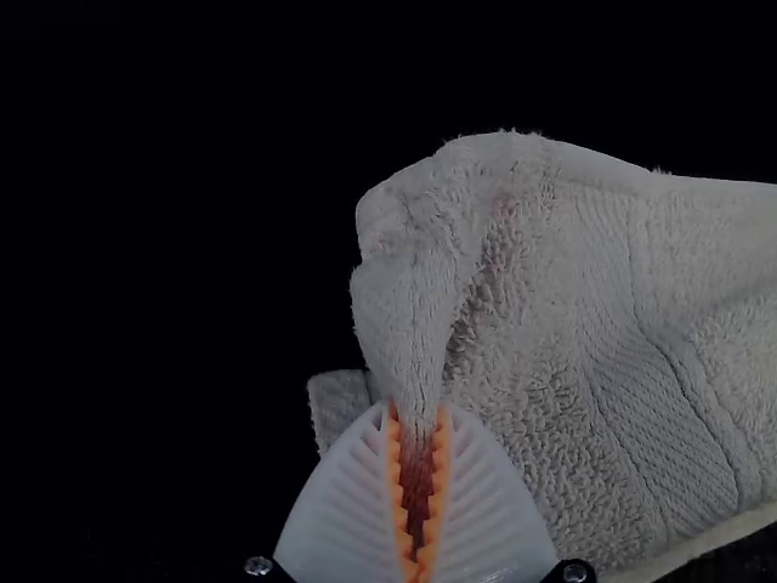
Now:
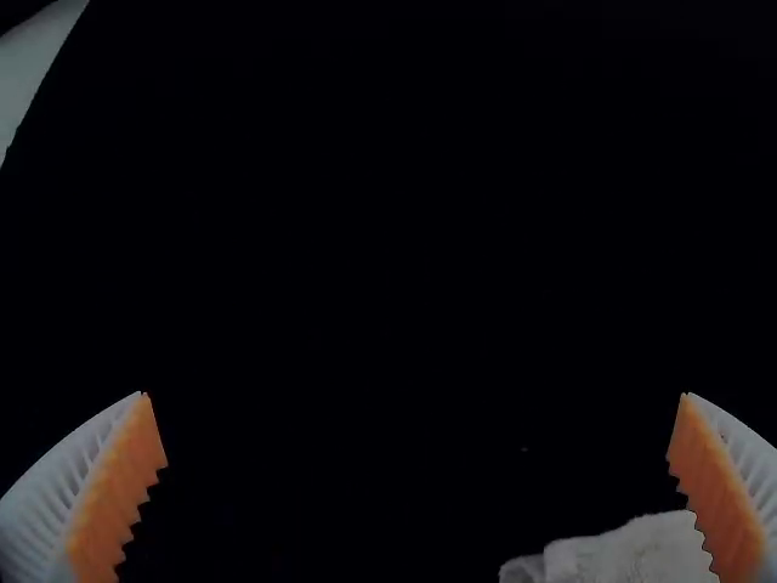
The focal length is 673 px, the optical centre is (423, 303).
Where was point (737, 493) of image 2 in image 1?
on the gripper
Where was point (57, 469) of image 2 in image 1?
on the gripper
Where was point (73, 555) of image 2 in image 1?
on the gripper
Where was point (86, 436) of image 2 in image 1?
on the gripper
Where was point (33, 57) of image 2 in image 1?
out of view
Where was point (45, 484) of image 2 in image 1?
on the gripper
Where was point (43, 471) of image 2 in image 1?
on the gripper
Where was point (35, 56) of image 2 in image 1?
out of view
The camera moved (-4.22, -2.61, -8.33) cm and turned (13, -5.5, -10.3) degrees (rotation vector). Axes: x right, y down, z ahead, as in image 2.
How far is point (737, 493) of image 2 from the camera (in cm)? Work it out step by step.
Same point in image 1: it moves with the camera, so can't triangulate
Depth by eye ~ 9.4 cm
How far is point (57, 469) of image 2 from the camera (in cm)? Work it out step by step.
Same point in image 1: it moves with the camera, so can't triangulate
Depth by eye ~ 9.3 cm
